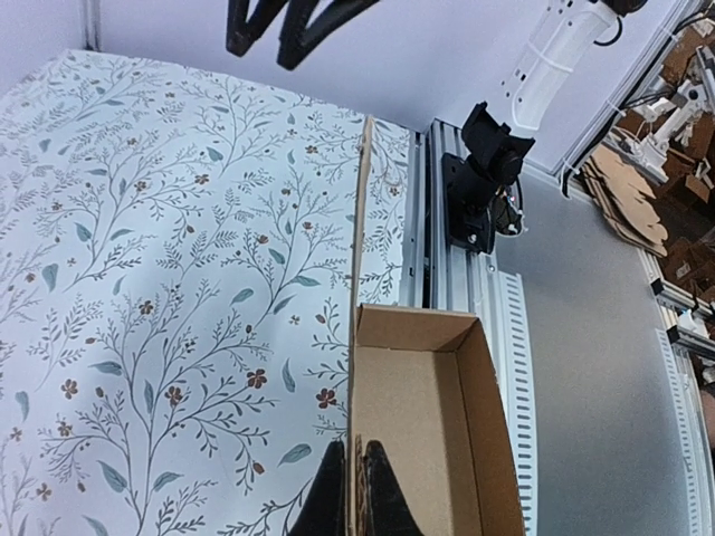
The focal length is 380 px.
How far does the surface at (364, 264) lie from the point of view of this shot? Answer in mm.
423 mm.

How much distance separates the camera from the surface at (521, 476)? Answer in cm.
31.7 cm.

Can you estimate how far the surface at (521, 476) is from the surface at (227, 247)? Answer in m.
0.385 m.

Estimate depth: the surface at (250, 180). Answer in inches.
17.7 in.

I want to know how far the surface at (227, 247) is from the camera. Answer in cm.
38.3 cm.

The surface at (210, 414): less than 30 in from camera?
Yes.

